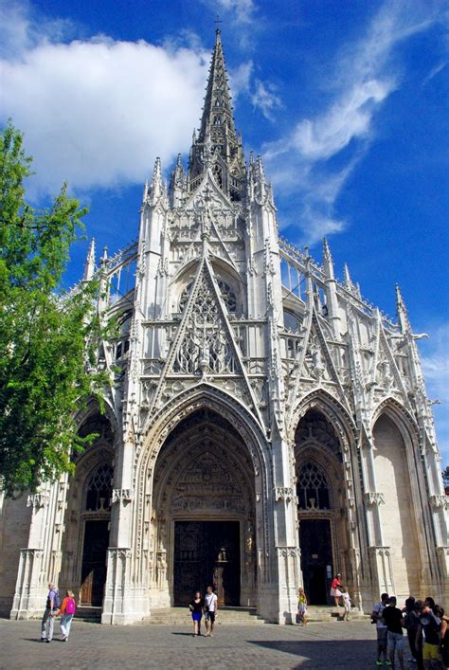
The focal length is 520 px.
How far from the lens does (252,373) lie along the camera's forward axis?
20.2 metres

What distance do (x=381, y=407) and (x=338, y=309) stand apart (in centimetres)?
574

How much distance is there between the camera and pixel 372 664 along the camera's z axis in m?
9.62

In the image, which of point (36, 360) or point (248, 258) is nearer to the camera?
point (36, 360)

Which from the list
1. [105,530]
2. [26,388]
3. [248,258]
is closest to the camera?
[26,388]

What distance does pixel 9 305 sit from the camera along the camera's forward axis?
12.3 m

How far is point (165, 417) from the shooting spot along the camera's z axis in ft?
63.6

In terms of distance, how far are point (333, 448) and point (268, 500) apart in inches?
182

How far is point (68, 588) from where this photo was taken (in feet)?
64.7

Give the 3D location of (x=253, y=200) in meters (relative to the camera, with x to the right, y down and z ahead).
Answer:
(1.54, -7.17, 27.58)

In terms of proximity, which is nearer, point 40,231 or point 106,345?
point 40,231

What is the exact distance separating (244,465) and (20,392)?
11515 mm

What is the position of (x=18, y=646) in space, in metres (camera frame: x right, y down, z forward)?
(-4.50, 6.80, 11.29)

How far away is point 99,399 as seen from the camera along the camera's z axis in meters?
14.7

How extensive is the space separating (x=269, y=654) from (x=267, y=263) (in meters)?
17.5

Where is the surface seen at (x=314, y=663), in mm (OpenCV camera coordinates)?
(1667, 6059, 9531)

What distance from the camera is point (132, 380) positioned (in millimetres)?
19656

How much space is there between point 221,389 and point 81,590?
946 cm

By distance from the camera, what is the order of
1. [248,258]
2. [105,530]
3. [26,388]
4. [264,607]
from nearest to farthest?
[26,388]
[264,607]
[105,530]
[248,258]

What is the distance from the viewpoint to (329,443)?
21.5 metres

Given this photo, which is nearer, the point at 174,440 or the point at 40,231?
the point at 40,231

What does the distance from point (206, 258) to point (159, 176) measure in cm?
764

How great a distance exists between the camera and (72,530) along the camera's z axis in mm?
20562
